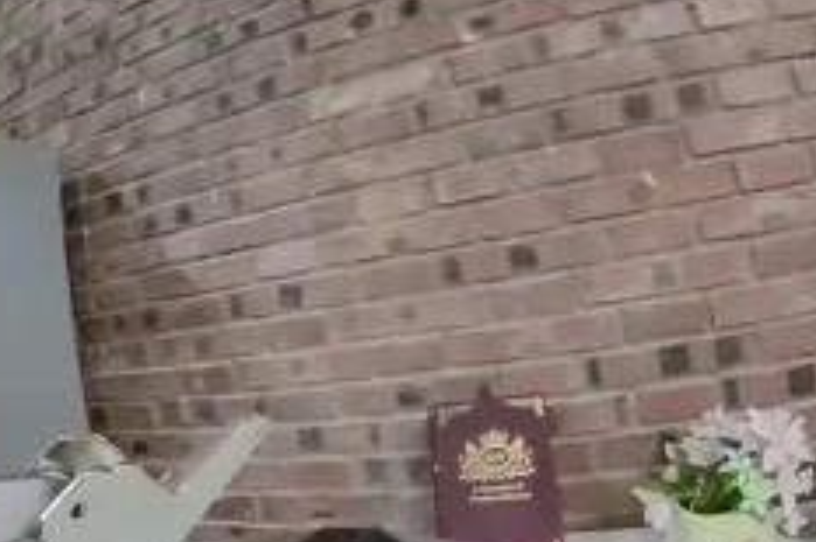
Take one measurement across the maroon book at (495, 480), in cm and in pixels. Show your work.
Physical span: about 15.4 cm
Edges: (436, 484), (555, 476)
Span in pixels = sqrt((555 - 436)^2 + (484 - 476)^2) = 119 px
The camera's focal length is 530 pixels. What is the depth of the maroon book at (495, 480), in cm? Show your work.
Distance = focal length * physical span / span in pixels = 530 * 15.4 / 119 = 68.6 cm
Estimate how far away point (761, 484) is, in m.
0.440
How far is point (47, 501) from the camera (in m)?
0.195
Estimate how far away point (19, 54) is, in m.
1.086
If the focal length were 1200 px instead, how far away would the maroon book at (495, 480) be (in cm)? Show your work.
Distance = focal length * physical span / span in pixels = 1200 * 15.4 / 119 = 155.3 cm
